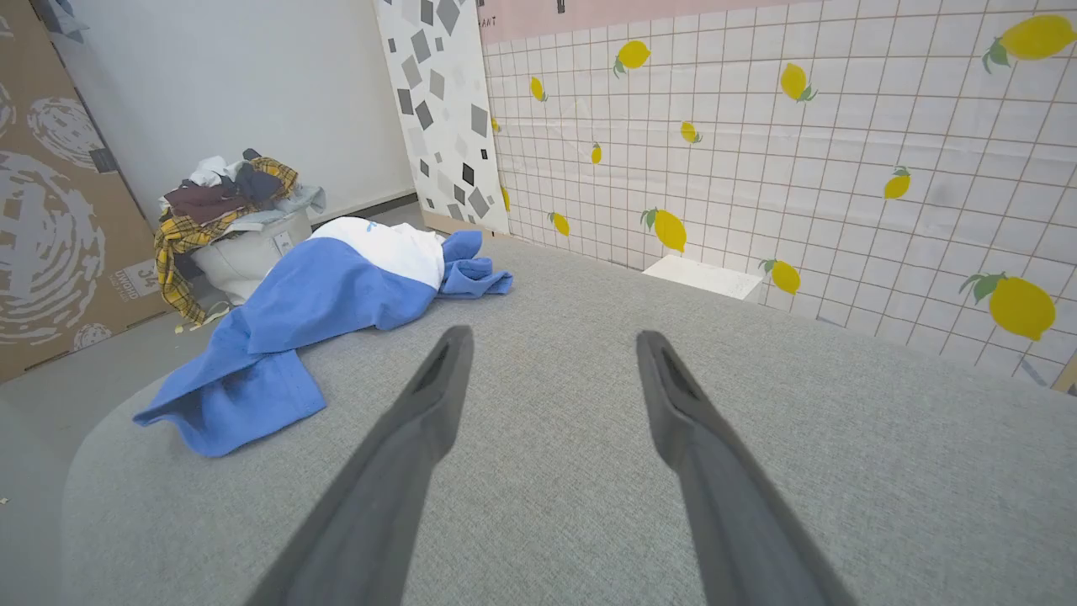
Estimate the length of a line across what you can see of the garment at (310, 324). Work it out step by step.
True size ≈ 24.7 cm
Opposite edges: (186, 442), (413, 228)
Size in the image = √((413 - 186)² + (442 - 228)²) = 312 px
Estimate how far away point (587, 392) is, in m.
0.283
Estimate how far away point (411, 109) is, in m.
1.467
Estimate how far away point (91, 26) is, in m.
1.209
